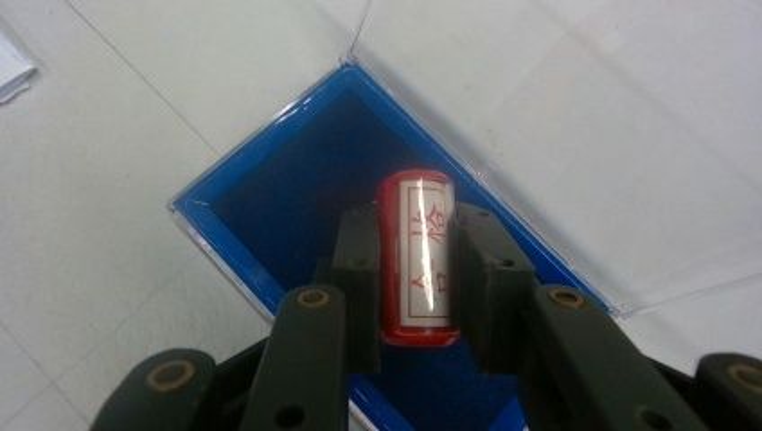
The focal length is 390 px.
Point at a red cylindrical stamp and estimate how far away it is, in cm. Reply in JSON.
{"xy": [416, 193], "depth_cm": 9.4}
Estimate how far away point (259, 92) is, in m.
0.159
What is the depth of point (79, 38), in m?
0.157
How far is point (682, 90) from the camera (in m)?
0.177
